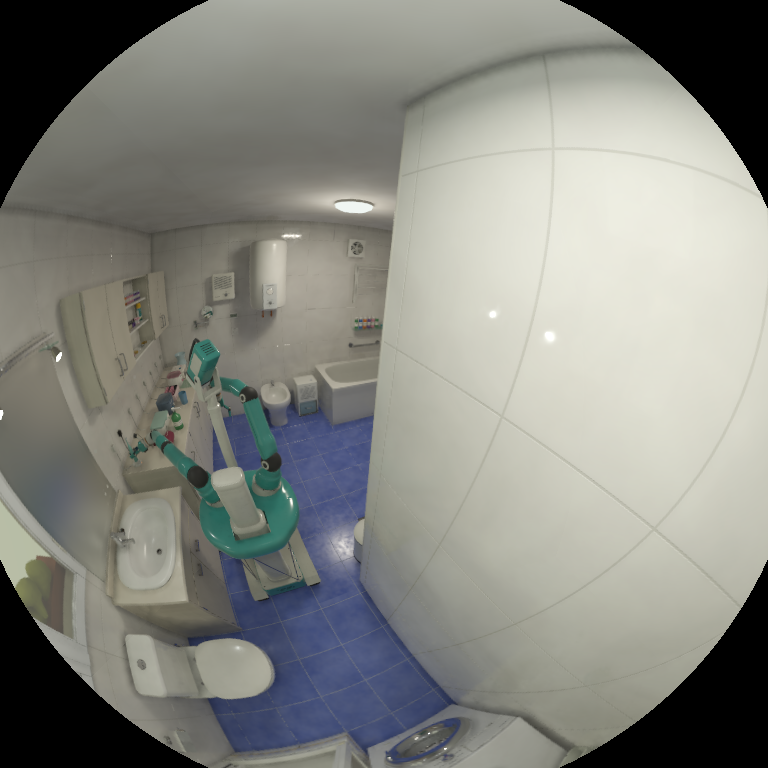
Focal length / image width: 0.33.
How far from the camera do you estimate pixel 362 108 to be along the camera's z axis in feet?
1.268

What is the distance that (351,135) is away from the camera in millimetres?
550

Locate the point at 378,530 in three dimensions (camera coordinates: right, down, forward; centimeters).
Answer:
(-2.3, 61.0, 93.9)

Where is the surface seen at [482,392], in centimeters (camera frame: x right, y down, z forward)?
(17.0, 1.5, 41.6)

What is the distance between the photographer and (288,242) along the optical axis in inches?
97.17

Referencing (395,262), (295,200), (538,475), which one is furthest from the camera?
(295,200)

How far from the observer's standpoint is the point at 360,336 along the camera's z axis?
140.57 inches

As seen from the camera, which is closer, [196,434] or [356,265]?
[196,434]

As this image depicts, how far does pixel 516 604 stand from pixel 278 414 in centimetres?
300.3

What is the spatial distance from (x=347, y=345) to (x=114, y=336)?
9.414 ft

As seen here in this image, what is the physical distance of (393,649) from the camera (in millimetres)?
999

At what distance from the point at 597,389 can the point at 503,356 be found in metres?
0.158

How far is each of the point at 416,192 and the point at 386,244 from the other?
9.987 feet

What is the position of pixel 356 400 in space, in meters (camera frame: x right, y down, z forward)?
(-0.340, 0.204, 3.129)

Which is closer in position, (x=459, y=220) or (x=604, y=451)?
(x=604, y=451)

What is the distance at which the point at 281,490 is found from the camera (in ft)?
3.827

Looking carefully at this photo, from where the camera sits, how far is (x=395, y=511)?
2.540 feet

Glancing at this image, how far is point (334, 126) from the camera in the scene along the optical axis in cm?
48.4

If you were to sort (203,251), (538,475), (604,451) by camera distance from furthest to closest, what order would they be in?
(203,251) > (538,475) > (604,451)

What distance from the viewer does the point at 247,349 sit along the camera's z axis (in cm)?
278.4

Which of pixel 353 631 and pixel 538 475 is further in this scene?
pixel 353 631

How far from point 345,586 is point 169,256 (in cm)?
348.4

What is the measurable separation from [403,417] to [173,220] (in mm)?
2510
